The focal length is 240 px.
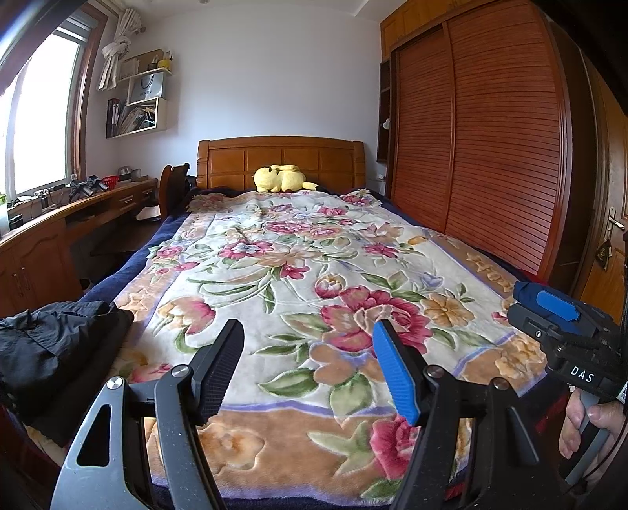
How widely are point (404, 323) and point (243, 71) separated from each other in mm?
2108

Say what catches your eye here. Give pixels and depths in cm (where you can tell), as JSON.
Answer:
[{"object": "dark garment", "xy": [55, 349]}, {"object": "bed", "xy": [251, 392], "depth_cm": 32.0}]

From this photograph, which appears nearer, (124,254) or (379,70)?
(124,254)

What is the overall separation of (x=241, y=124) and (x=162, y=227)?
3.840 feet

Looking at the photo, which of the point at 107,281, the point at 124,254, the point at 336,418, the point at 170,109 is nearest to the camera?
the point at 336,418

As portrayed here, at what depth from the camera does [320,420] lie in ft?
0.912

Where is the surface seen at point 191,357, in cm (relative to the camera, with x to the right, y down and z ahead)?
(-20.8, 16.7, 37.5)

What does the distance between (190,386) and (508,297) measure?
30.02 inches

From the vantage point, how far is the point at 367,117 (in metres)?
1.787

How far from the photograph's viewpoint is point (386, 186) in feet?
5.502

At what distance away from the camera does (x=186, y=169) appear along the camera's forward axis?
135.4 cm

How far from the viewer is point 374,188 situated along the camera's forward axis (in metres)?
2.007

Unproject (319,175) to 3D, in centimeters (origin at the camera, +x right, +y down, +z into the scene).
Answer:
(9.0, -71.1, 185.3)

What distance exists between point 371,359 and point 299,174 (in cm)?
147.5

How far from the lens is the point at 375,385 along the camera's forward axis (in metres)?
0.338

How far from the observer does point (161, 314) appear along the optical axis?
473mm

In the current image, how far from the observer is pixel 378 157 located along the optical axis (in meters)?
1.907

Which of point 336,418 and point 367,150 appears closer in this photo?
point 336,418
